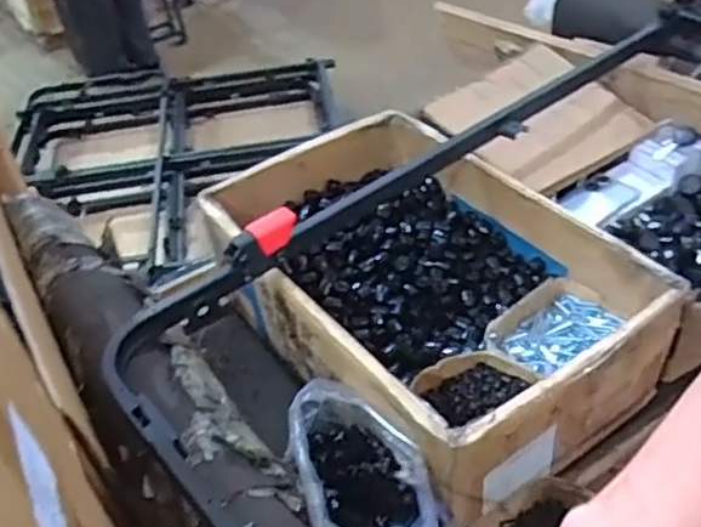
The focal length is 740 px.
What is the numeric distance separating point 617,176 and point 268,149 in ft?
4.470

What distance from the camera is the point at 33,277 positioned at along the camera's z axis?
0.891 metres

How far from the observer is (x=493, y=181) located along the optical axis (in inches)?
38.47

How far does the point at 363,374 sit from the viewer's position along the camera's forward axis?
30.00 inches

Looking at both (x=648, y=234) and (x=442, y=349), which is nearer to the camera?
(x=442, y=349)

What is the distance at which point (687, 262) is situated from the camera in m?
0.985

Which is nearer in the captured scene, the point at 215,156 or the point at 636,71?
the point at 636,71

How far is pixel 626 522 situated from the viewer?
0.392 meters

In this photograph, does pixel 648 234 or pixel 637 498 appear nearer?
pixel 637 498

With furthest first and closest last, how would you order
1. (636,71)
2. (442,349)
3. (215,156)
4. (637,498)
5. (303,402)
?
(215,156) → (636,71) → (442,349) → (303,402) → (637,498)

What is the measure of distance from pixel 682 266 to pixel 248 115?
1.945 meters

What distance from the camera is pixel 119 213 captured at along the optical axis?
7.178 feet

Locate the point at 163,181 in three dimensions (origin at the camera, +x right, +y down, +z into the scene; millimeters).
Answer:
(-554, -242, 2188)

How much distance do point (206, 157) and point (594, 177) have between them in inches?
54.61

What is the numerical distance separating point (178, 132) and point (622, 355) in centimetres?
211.1

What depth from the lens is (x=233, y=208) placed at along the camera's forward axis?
1.043 metres

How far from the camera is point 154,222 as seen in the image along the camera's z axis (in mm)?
2153

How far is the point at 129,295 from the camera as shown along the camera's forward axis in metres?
0.840

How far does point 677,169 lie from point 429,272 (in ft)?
1.289

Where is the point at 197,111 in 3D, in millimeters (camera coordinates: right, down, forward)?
(-547, -542, 2648)

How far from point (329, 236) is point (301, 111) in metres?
1.747

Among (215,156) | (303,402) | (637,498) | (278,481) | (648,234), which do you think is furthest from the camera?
(215,156)

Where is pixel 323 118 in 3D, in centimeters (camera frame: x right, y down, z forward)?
(-8.9, -46.9, 242.3)
